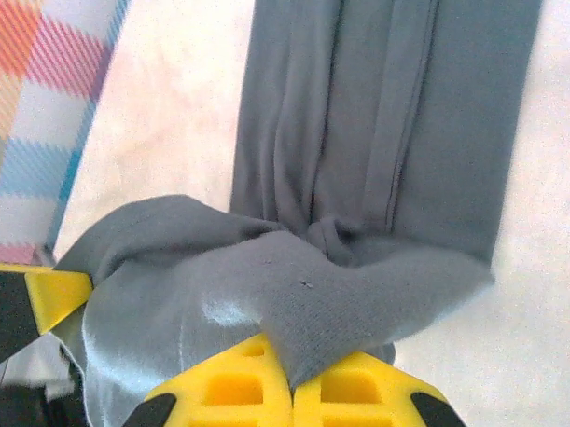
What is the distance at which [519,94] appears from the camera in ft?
0.73

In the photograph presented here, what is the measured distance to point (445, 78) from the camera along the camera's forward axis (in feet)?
0.82

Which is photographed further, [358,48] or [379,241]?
[358,48]

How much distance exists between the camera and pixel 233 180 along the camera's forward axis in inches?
13.76

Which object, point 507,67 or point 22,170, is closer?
point 507,67

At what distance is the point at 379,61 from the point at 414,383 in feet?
0.86

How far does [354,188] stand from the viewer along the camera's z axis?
280mm

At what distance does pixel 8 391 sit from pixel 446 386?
40.6cm

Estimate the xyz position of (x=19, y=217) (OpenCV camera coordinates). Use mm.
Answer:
(-417, 7, 569)

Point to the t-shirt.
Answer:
(365, 298)

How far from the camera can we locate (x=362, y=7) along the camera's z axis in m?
0.29

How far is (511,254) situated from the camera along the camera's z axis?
0.22m

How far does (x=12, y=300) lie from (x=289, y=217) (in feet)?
0.61

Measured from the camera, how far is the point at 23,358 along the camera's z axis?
0.61 metres

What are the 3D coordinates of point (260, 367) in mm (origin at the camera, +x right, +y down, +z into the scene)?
(-5, 31, 73)

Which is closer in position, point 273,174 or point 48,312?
point 48,312

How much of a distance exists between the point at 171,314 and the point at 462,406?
19.1cm

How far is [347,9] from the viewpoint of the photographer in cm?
29.6
